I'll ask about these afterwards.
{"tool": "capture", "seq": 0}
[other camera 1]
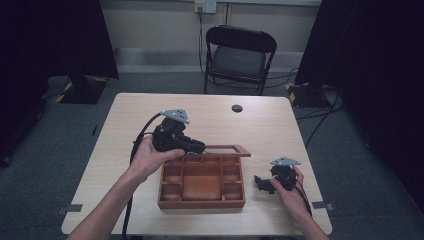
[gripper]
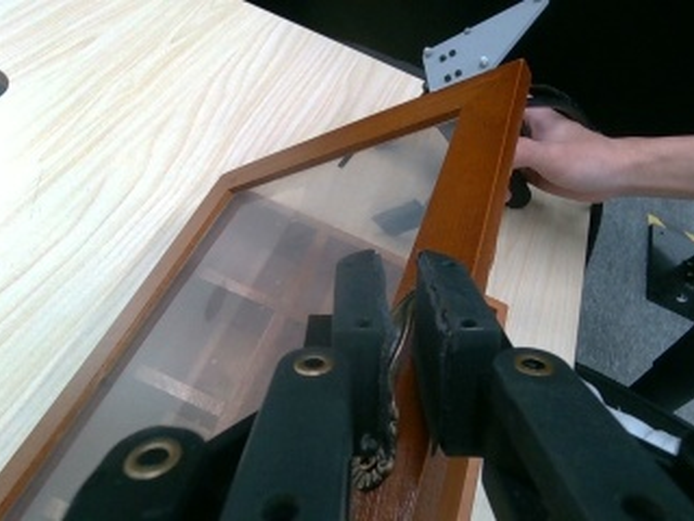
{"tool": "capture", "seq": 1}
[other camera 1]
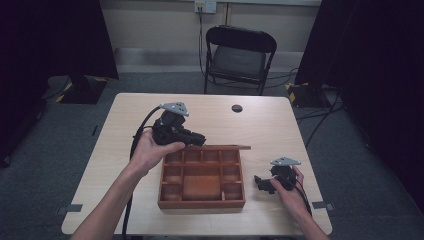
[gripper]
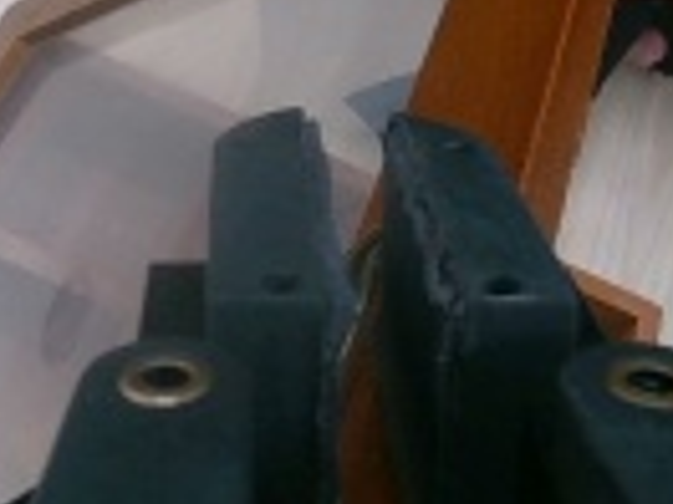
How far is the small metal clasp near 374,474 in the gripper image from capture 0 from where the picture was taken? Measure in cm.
8.4
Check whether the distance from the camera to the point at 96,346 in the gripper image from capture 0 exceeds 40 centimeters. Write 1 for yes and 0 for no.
0
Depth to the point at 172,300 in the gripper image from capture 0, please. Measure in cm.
27.1
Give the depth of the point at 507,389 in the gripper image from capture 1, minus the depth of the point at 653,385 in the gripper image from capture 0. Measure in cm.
-47.1
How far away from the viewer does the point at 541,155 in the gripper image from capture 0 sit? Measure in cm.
33.5
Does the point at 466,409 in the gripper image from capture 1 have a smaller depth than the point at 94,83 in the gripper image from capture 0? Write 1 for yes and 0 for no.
1
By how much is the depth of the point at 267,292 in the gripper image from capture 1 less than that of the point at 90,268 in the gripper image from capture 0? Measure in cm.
23.1
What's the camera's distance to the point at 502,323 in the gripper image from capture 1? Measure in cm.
7.8
